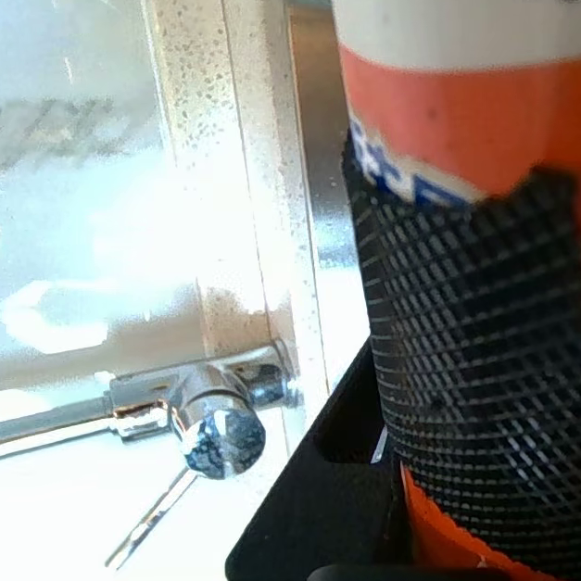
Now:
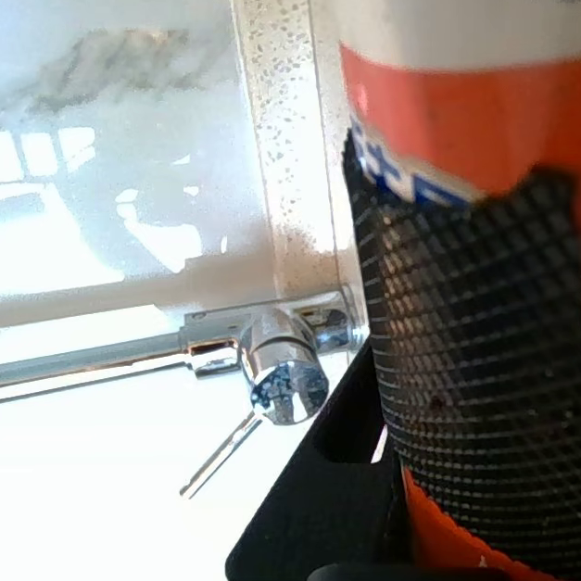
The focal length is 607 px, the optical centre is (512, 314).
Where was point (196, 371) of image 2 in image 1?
[122, 436]
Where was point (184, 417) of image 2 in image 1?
[108, 494]
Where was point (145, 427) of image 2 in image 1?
[63, 509]
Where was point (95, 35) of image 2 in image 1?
[15, 105]
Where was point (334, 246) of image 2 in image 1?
[264, 305]
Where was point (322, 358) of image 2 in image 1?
[257, 410]
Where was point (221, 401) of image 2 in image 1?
[149, 474]
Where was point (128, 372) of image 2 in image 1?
[46, 442]
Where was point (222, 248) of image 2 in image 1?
[146, 316]
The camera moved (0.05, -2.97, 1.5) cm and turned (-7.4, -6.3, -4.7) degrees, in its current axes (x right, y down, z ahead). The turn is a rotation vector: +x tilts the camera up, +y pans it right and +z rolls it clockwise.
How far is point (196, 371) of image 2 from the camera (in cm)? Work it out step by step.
In image 1: (122, 436)
Lens distortion: small
Corrected for the turn = (122, 436) rotated by (7.4, 6.3, 4.7) degrees = (210, 324)
Shift in y = 324 - 371 = -47 px
Pixels from centre = 324 - 314 = 10 px
Depth = (focal length × move down - pixels from centre × move ahead) / shift = (607 × (-2.97) - 10 × 1.5) / (-47) = (-1802.79 - 15) / (-47) = -1817.79 / (-47) = 38.7 cm
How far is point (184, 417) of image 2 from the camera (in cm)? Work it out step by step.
In image 1: (108, 494)
Lens distortion: too large to triangulate
Depth by eye ≈ 46.1 cm
